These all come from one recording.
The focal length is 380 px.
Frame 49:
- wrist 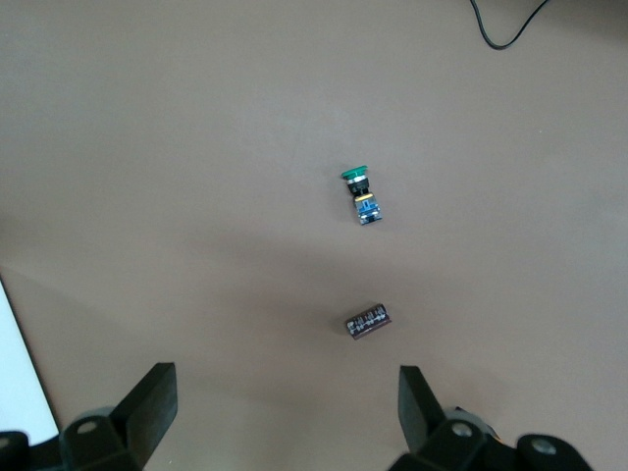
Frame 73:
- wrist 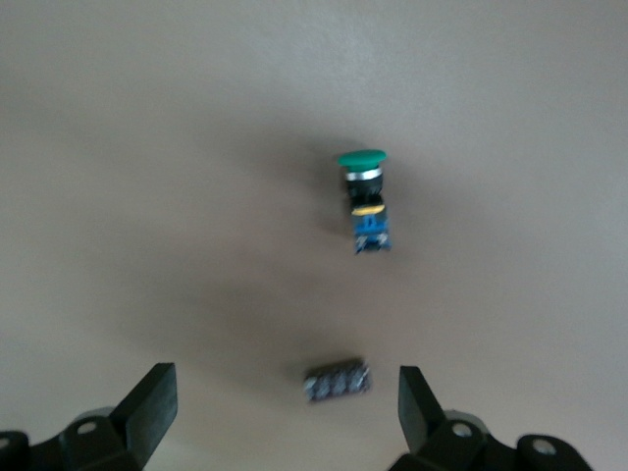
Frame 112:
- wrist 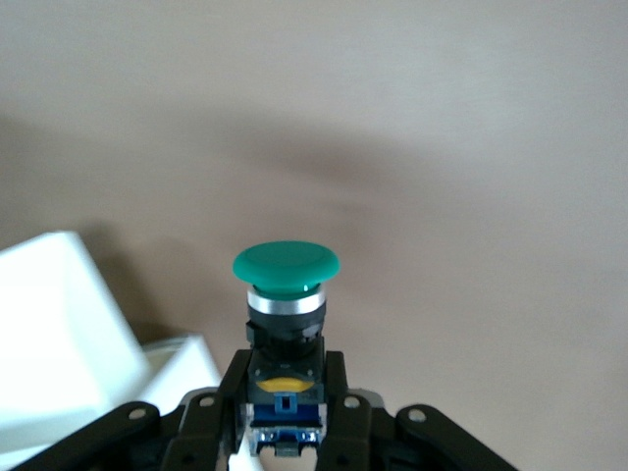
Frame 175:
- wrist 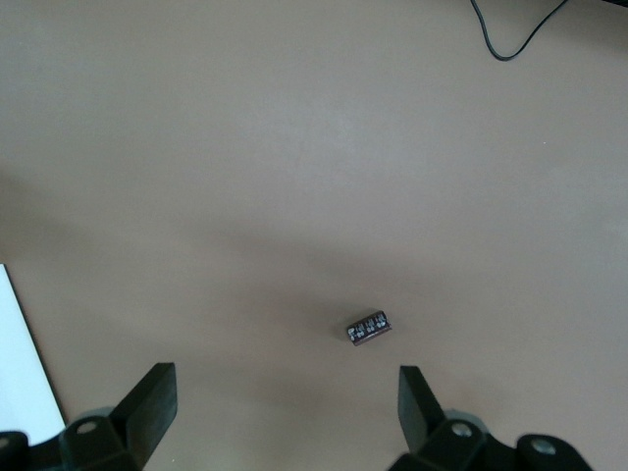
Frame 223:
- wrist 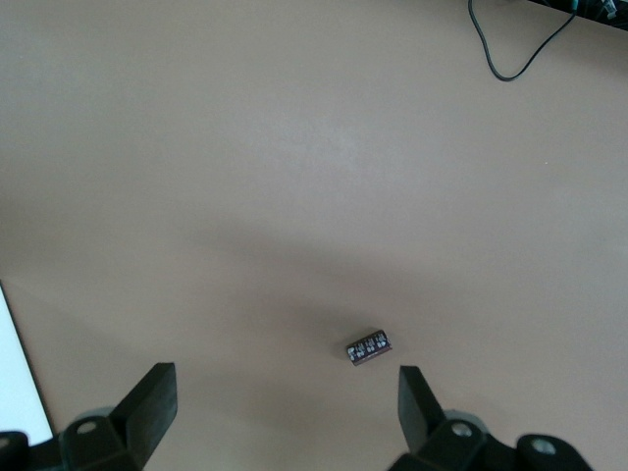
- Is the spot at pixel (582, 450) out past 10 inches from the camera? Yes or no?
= Yes.
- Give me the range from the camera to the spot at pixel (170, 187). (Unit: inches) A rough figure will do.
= 22
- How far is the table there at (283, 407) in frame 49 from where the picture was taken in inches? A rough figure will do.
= 24
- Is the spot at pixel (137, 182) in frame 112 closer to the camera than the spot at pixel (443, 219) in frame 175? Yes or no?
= Yes.
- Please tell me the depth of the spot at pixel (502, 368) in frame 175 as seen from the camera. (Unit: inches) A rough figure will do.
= 23
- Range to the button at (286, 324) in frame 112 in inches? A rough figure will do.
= 5
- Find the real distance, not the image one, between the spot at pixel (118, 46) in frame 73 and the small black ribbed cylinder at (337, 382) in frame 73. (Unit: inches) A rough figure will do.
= 14
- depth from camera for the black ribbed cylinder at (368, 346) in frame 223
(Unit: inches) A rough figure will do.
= 22
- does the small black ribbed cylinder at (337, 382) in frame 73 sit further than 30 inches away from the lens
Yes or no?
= No.
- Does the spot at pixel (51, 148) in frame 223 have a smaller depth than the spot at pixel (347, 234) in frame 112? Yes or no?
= No.
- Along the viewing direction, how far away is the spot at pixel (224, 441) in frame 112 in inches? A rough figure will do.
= 4
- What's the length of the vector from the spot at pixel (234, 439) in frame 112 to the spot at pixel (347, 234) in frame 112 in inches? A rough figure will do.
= 11
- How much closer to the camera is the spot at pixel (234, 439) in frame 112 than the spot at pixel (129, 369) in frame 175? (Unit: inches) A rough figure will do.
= 19
